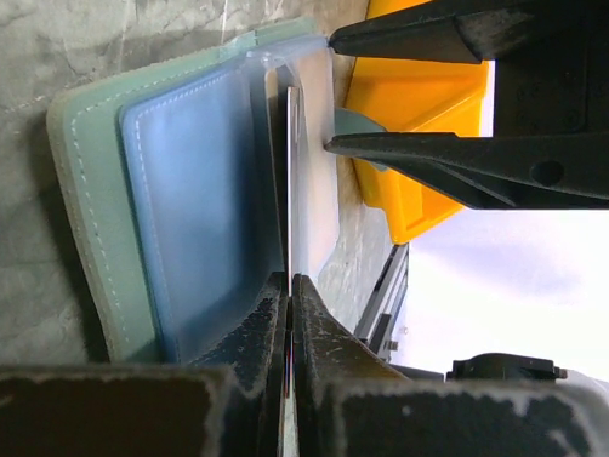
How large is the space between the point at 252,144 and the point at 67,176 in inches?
2.66

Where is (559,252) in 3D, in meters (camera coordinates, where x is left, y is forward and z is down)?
(-0.328, 0.613, 0.031)

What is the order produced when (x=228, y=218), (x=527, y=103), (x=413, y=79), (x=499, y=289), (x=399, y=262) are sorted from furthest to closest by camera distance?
1. (x=499, y=289)
2. (x=399, y=262)
3. (x=413, y=79)
4. (x=527, y=103)
5. (x=228, y=218)

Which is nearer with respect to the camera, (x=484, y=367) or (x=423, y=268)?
(x=484, y=367)

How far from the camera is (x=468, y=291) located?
67.2cm

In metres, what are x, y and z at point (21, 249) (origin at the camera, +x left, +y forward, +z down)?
(0.050, 0.083, 0.004)

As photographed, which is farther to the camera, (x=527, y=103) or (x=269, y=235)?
(x=527, y=103)

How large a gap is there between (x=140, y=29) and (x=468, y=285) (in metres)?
0.635

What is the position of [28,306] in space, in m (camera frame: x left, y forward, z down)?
(0.050, 0.085, 0.014)

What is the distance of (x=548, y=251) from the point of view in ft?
2.023

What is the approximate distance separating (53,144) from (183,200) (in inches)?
1.30

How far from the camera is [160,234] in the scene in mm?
101

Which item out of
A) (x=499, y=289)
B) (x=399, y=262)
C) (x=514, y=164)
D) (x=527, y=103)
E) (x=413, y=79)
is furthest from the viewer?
(x=499, y=289)

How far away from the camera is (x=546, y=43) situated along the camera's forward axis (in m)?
0.183

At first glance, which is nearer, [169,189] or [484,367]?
[169,189]

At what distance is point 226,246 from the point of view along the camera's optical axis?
131 mm

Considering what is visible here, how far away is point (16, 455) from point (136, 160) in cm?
6.9

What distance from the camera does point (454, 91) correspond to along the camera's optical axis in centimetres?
25.2

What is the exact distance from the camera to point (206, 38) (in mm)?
133

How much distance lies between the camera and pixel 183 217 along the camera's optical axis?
109mm

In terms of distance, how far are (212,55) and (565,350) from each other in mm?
688

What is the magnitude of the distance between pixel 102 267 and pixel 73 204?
0.014 m

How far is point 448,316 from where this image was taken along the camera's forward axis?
696mm
